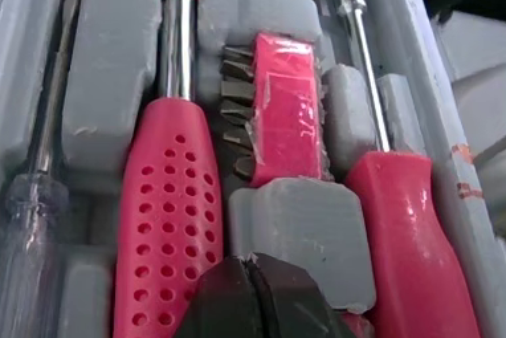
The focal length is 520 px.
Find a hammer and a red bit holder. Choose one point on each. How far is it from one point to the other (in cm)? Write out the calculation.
Hammer: at (172, 169), depth: about 10.9 cm
Red bit holder: at (284, 102), depth: about 12.7 cm
Gap in the image plane: about 3.2 cm
Depth gap = 12.7 - 10.9 = 1.8 cm
Straight-line distance = sqrt(gap in the image plane^2 + depth gap^2) = sqrt(3.2^2 + 1.8^2) = 3.7 cm
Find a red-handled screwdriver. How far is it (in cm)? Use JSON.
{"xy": [423, 302], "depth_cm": 10.9}
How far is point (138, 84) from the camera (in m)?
0.122
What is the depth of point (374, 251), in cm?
11.6
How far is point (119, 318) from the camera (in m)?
0.096
